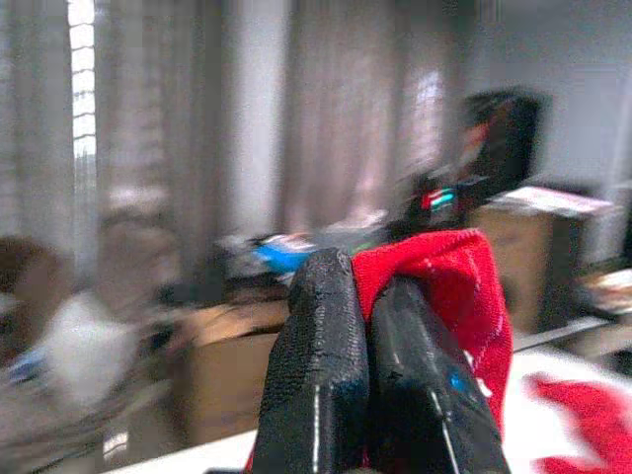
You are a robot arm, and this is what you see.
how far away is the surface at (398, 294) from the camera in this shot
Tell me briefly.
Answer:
The depth at the surface at (398, 294) is 2.9 in.
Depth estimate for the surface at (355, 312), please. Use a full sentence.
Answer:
In this image, the depth of the surface at (355, 312) is roughly 2.7 in.
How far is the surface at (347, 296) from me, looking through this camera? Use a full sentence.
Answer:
From where the picture was taken, the surface at (347, 296) is about 2.8 in away.
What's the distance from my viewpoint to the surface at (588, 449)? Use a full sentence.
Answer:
Relative to the camera, the surface at (588, 449) sits at a depth of 25.3 in.
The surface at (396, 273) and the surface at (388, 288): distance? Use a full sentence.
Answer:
The vector from the surface at (396, 273) to the surface at (388, 288) has a length of 0.2 in.
